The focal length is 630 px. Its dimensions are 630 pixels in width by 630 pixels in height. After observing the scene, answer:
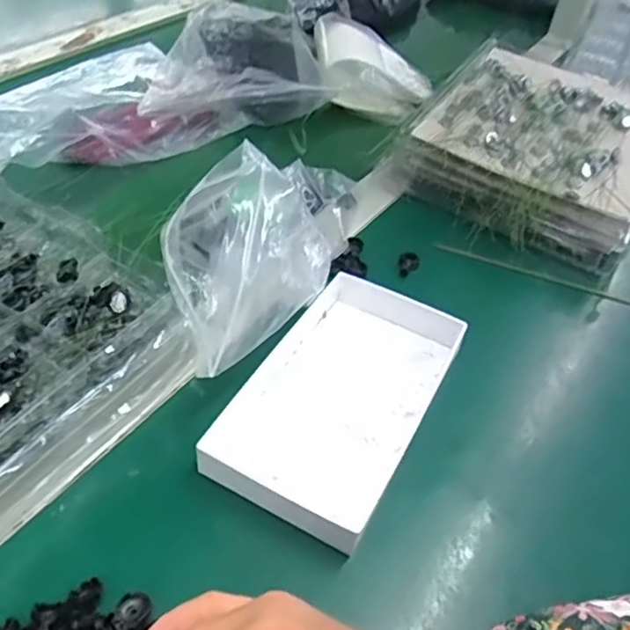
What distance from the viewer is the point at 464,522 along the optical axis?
1.139 feet

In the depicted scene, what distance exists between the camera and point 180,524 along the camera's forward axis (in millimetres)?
335

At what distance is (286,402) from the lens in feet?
1.272

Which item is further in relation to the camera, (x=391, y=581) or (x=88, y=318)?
(x=88, y=318)

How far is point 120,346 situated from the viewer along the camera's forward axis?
36.7cm

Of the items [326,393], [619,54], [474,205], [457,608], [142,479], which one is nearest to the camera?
[457,608]

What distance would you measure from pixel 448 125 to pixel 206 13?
11.00 inches

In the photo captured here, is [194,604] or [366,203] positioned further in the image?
[366,203]

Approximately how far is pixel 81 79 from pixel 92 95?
62 mm

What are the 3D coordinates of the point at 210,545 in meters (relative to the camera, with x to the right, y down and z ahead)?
(-0.055, 0.121, 0.329)

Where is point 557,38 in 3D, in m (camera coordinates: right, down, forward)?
(0.346, -0.395, 0.895)

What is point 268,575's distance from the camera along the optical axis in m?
0.322

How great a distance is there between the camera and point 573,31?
0.877m

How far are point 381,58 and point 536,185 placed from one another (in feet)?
0.889

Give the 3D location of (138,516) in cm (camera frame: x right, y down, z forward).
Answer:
(-9.4, 10.8, 33.4)

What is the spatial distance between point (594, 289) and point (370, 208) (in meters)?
0.196

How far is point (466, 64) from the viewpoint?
0.636 meters

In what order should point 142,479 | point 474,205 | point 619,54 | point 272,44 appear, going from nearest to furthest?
1. point 142,479
2. point 474,205
3. point 272,44
4. point 619,54

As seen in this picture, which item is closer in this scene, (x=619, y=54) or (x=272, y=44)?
(x=272, y=44)

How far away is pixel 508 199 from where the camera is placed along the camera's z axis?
0.514 metres

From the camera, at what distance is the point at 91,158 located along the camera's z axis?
578 mm

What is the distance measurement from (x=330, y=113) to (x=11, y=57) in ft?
1.208

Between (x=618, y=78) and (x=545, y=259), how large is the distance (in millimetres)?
408
